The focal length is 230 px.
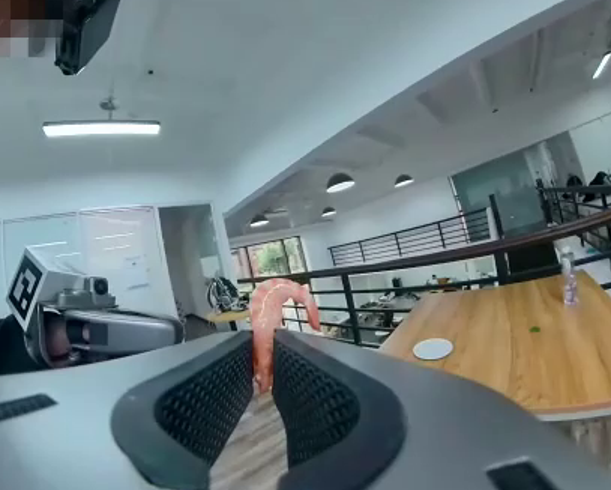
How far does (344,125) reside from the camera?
1627 mm

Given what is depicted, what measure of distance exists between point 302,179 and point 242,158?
3.355 meters

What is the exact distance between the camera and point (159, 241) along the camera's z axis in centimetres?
255.1

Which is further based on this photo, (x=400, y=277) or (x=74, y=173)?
(x=400, y=277)

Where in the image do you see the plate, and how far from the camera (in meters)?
[433, 349], 0.827 meters

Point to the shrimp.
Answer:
(272,314)

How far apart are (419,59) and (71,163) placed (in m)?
3.698

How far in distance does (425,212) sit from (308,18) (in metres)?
5.612

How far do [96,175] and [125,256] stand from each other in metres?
1.138

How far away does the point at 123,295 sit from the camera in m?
2.164

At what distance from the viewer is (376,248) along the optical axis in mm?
7302

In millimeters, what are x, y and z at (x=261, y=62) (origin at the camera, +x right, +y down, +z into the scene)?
(-426, -2104, 2117)

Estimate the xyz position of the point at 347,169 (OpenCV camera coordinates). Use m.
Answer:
(1.165, -2.009, 5.936)

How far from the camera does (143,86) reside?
181.2 centimetres

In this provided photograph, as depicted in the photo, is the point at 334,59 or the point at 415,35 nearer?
the point at 415,35

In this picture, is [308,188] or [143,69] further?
[308,188]

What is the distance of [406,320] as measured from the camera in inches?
46.14

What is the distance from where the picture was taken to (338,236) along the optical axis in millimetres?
8317

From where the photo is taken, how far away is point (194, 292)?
4.761 m
